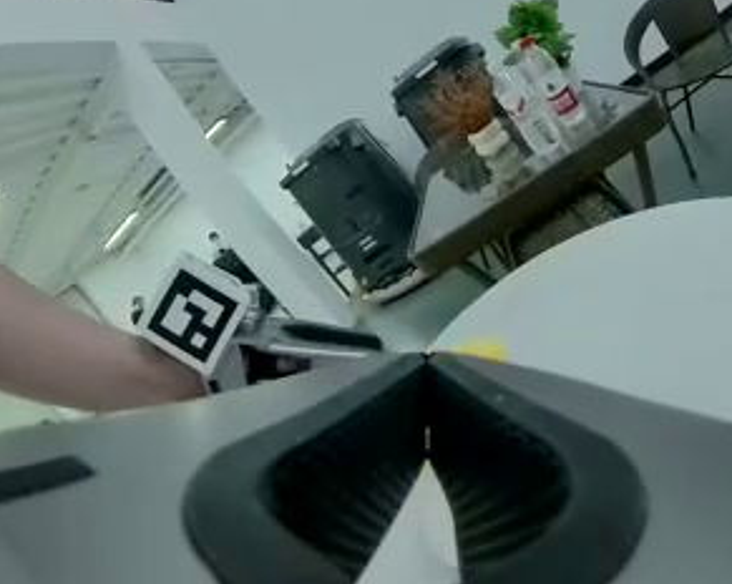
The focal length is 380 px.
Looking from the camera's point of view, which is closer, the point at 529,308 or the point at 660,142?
the point at 529,308

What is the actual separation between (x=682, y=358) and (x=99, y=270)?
7.32 metres

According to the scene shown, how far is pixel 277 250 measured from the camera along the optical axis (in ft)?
8.21

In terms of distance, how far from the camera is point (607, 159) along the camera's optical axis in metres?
0.61

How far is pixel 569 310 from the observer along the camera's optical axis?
0.37 m

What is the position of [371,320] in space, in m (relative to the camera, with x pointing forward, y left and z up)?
(2.631, -0.032, -0.195)

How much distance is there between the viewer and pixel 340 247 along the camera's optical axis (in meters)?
2.46

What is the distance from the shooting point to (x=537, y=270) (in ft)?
1.48

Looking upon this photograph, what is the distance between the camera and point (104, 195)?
16.217ft

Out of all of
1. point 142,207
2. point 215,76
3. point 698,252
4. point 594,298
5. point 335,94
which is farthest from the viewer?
point 142,207

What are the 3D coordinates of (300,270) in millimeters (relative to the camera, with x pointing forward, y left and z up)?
(2605, 438, 135)

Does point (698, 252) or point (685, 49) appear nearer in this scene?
point (698, 252)

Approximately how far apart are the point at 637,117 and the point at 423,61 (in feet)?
5.12

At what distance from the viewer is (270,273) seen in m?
2.54

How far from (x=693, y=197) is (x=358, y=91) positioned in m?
2.36

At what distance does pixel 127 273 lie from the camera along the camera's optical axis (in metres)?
5.98

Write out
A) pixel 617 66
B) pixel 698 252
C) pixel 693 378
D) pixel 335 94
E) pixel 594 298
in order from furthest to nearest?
pixel 335 94 → pixel 617 66 → pixel 594 298 → pixel 698 252 → pixel 693 378

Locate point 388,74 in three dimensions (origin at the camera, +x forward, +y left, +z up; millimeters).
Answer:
(2480, -127, 1581)

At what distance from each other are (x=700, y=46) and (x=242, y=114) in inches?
207.05

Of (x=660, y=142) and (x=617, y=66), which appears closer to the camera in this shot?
(x=660, y=142)

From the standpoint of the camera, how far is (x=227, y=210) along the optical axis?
236.9 cm

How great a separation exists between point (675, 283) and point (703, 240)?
5.4cm

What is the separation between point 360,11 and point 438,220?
230.6cm
